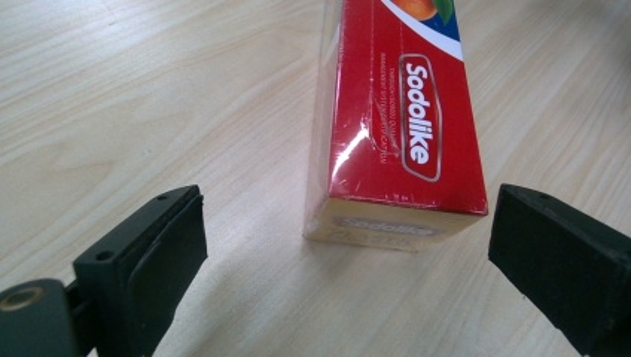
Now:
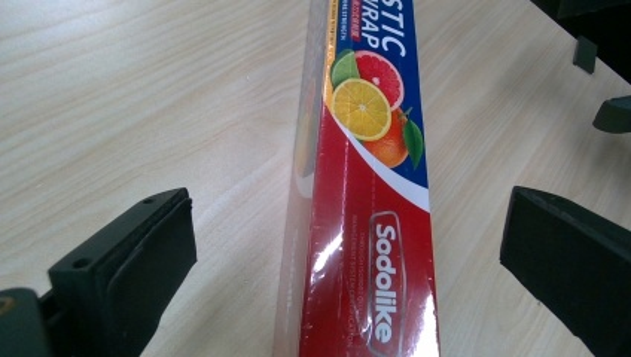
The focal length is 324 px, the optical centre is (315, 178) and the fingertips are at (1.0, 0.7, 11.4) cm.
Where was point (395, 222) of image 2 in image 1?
[426, 64]
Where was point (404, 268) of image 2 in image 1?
[438, 103]
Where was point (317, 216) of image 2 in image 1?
[344, 52]
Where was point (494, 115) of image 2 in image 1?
[531, 29]
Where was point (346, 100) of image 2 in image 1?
out of view
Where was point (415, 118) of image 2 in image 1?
out of view
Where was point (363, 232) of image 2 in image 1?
[393, 68]
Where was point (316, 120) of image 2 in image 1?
out of view
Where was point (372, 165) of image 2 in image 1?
[399, 16]
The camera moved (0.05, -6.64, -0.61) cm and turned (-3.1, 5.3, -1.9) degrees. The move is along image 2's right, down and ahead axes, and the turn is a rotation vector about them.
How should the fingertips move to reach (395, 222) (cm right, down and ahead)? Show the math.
In image 1: (426, 64)
Lens distortion: small
Corrected for the turn = (426, 64) rotated by (3.1, -5.3, 1.9) degrees = (399, 51)
Disparity in y = 51 - 222 = -171 px
Pixels from centre = 51 - 178 = -127 px
Depth = (focal length * move down - pixels from centre * move ahead) / disparity = (324 * (-6.64) - (-127) * (-0.61)) / (-171) = (-2151.36 - 77.47) / (-171) = -2228.83 / (-171) = 13.0 cm
Right of the camera = (x - centre x) * depth / focal length = (395 - 315) * 13.0 / 324 = 3.2 cm
Down from the camera = (y - centre y) * depth / focal length = (222 - 178) * 13.0 / 324 = 1.8 cm
Offset = (right, down, depth) - fingertips = (3.2, 1.8, 13.0) - (1.0, 0.7, 11.4) = (2.2, 1.1, 1.6) cm
Is that point where the fingertips would close? maybe
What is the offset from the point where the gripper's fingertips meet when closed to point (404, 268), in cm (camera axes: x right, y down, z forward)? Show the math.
In image 1: (438, 103)
Lens distortion: small
Corrected for the turn = (438, 103) rotated by (3.1, -5.3, 1.9) degrees = (409, 90)
Disparity in y = 90 - 268 = -178 px
Pixels from centre = 90 - 178 = -88 px
Depth = (focal length * move down - pixels from centre * move ahead) / disparity = (324 * (-6.64) - (-88) * (-0.61)) / (-178) = (-2151.36 - 53.68) / (-178) = -2205.04 / (-178) = 12.4 cm
Right of the camera = (x - centre x) * depth / focal length = (404 - 315) * 12.4 / 324 = 3.4 cm
Down from the camera = (y - centre y) * depth / focal length = (268 - 178) * 12.4 / 324 = 3.4 cm
Offset = (right, down, depth) - fingertips = (3.4, 3.4, 12.4) - (1.0, 0.7, 11.4) = (2.4, 2.7, 1.0) cm
Is that point where the fingertips would close? no
